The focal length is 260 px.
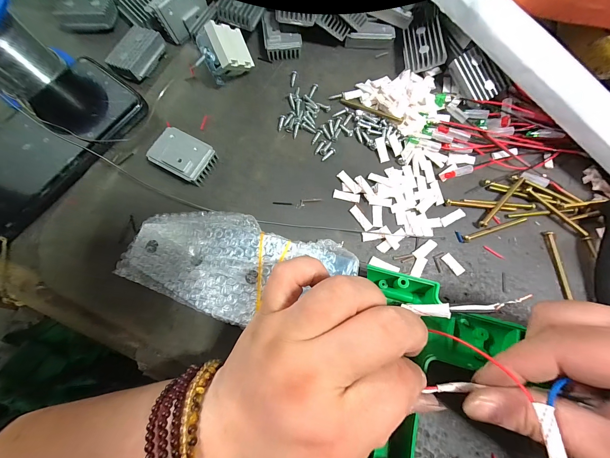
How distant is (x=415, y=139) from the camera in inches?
8.72

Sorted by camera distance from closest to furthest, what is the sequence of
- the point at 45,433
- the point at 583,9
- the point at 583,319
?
the point at 583,319 → the point at 45,433 → the point at 583,9

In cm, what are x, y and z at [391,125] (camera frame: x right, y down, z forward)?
(7.4, -8.9, 22.5)

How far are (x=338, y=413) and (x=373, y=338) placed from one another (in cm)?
3.0

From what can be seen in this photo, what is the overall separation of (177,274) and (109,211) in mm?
84

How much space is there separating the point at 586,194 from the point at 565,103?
8.0 centimetres

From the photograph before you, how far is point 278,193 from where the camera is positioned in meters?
0.212

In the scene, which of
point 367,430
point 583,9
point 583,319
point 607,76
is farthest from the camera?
point 607,76

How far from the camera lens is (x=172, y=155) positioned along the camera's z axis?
20.1cm

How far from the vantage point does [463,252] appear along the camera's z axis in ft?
0.669

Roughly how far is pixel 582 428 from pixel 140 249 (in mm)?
251

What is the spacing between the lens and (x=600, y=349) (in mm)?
103

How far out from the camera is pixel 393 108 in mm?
226

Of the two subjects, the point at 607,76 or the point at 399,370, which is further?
the point at 607,76

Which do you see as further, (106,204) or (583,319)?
(106,204)

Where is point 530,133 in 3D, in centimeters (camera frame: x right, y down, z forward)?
(19.0, -8.1, 22.0)

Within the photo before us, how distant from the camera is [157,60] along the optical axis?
0.239 meters

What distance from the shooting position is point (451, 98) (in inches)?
9.31

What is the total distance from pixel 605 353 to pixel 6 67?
415 mm

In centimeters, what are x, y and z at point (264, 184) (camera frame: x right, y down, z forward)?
(-3.3, -3.7, 21.5)

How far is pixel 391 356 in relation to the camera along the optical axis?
0.338ft

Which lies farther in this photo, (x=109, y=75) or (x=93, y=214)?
(x=109, y=75)

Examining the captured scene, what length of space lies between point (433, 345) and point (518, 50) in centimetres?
22.8
